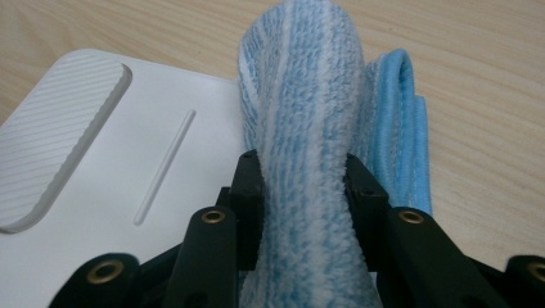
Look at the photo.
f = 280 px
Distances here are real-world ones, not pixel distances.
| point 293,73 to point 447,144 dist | 98mm |
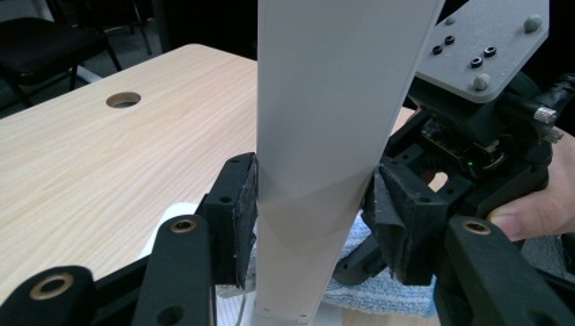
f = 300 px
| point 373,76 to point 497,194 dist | 112mm |
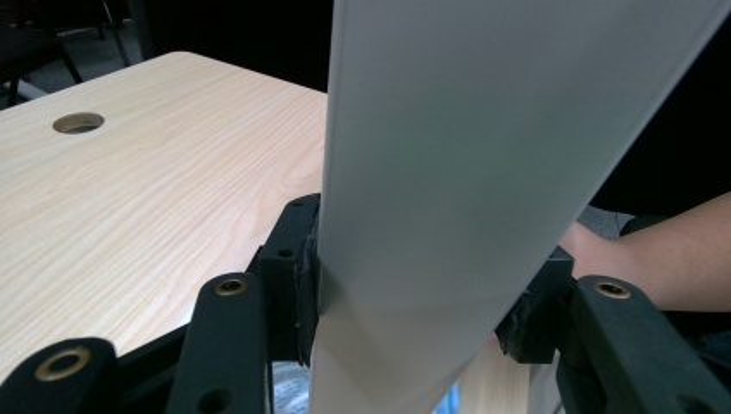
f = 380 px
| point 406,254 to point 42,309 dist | 296mm |
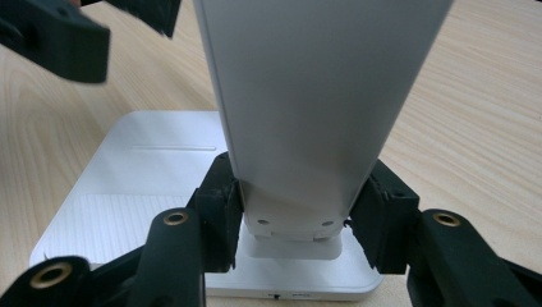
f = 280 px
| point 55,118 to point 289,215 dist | 227mm |
